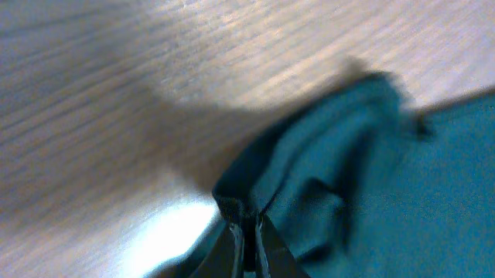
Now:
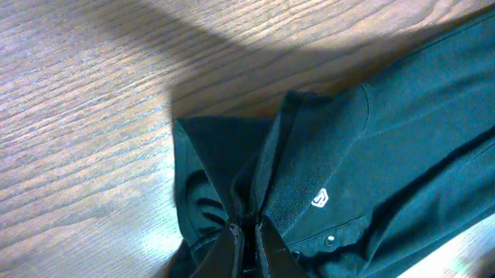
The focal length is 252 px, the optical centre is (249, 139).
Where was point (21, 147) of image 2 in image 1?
out of view
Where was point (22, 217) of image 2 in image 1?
out of view
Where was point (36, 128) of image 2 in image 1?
out of view
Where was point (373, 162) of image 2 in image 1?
out of view
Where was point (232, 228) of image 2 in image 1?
on the gripper
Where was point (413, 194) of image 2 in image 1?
out of view
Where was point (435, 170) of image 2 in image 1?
out of view
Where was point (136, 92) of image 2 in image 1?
out of view
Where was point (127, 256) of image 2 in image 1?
out of view
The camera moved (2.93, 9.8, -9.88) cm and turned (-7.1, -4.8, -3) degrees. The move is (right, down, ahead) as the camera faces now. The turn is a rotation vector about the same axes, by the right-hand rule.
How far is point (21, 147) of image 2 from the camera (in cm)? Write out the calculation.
Match in image 1: out of view, so can't triangulate
Estimated depth ≈ 20.9 cm
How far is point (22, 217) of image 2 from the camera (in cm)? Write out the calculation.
Match in image 1: out of view, so can't triangulate
Estimated depth ≈ 21.6 cm
